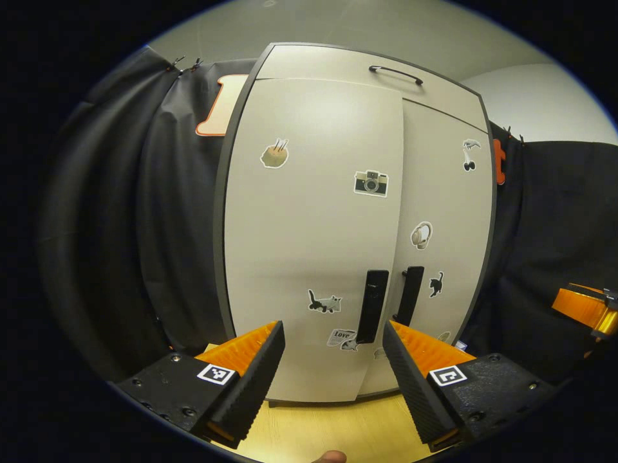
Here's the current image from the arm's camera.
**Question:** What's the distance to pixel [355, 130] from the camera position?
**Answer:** 26.9cm

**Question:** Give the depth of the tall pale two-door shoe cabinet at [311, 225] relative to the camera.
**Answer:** 28.7cm

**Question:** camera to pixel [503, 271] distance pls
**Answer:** 69.0cm

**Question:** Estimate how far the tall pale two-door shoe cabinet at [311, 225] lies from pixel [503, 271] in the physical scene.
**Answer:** 109.7cm

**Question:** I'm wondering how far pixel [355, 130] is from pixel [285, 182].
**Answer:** 13.7cm

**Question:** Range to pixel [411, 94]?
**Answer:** 28.4cm

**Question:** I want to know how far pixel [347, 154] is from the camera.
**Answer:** 27.5cm

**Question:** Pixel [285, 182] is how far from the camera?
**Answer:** 28.2cm

